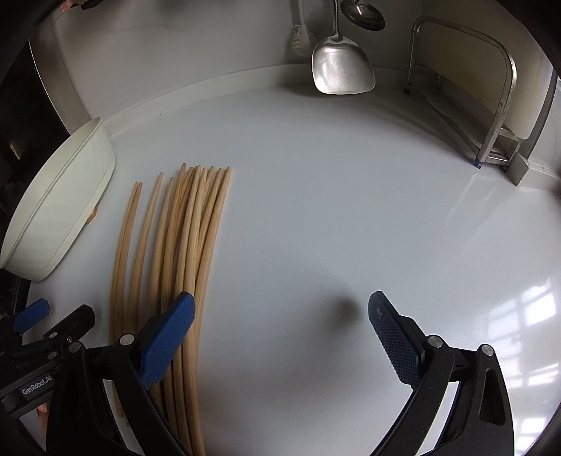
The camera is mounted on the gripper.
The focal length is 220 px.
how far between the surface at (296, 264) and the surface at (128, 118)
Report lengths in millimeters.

464 mm

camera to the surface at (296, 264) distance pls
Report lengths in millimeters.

138 mm

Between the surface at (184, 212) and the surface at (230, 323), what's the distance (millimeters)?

103 mm

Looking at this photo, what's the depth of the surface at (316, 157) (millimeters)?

190 mm

